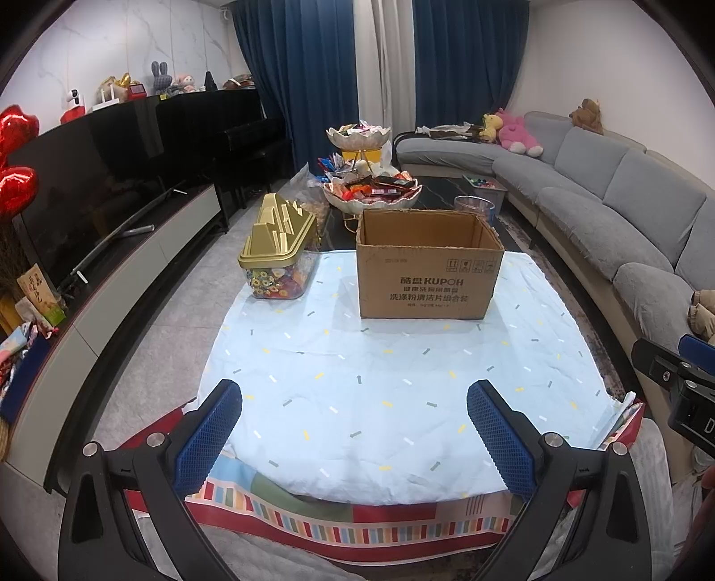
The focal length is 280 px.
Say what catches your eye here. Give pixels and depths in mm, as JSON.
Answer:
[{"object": "pale blue cloth", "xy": [393, 380], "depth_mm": 396}, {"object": "snack bowls", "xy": [372, 192], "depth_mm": 682}, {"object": "open box", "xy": [429, 279], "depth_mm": 422}, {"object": "gold-lidded candy tub", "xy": [279, 259], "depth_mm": 484}]

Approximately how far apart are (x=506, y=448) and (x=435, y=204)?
0.95m

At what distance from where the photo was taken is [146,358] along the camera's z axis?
0.96 meters

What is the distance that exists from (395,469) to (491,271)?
322 mm

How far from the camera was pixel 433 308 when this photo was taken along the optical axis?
463 mm

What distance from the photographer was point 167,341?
3.413ft

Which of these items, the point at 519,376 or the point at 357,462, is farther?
the point at 519,376

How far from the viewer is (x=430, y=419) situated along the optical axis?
34.2 centimetres

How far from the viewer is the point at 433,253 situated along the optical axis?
1.275 feet

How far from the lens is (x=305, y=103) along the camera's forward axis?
2.16 m

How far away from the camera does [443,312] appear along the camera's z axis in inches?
18.36

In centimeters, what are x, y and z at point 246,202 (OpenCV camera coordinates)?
(-97.3, -91.6, 222.7)

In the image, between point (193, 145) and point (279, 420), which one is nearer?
point (279, 420)

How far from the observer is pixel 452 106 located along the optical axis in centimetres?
210.9

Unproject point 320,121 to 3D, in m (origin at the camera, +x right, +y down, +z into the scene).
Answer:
(-0.339, -1.804, 2.282)

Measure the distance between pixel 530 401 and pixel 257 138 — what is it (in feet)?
7.67

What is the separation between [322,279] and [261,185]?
1.93 m

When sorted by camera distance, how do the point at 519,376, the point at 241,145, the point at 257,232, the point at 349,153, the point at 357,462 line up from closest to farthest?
the point at 357,462 → the point at 519,376 → the point at 257,232 → the point at 349,153 → the point at 241,145
